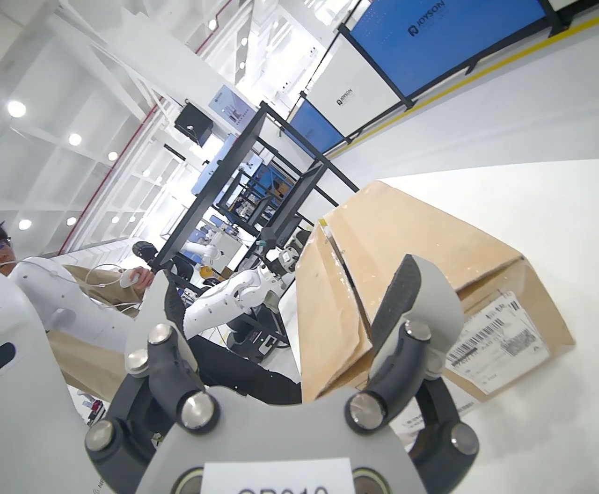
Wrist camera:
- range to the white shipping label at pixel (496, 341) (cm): 20.8
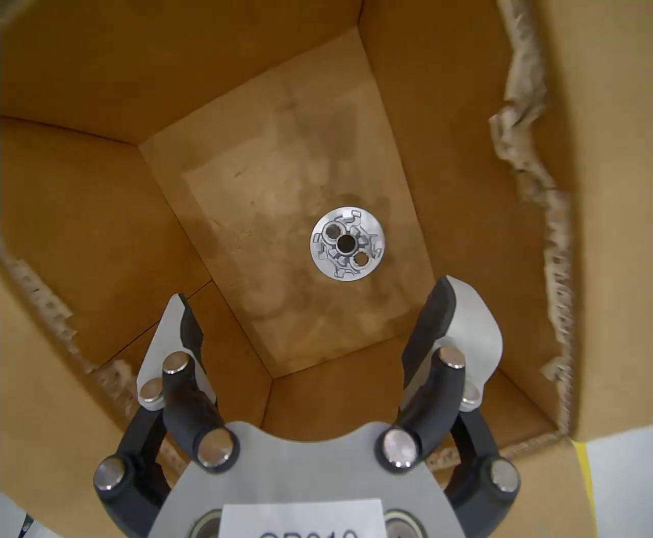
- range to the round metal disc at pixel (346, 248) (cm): 19.9
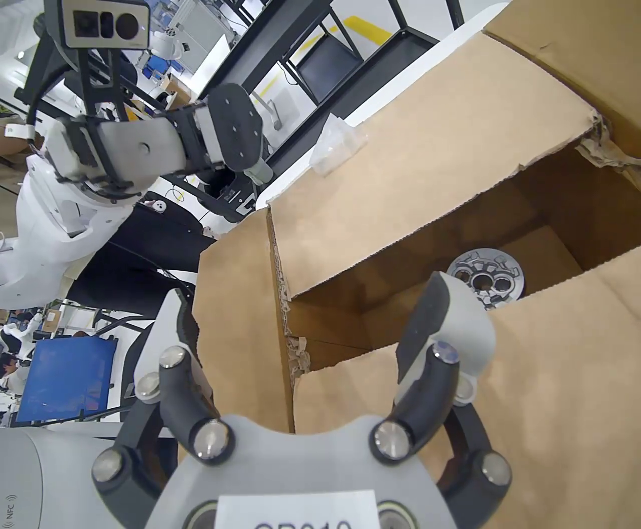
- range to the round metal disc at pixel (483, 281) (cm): 24.5
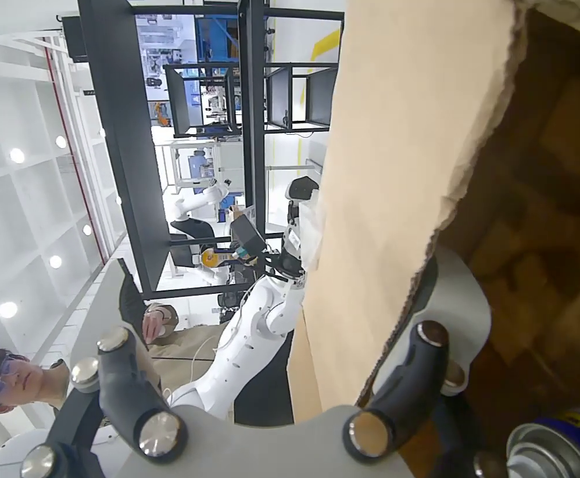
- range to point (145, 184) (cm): 75.9
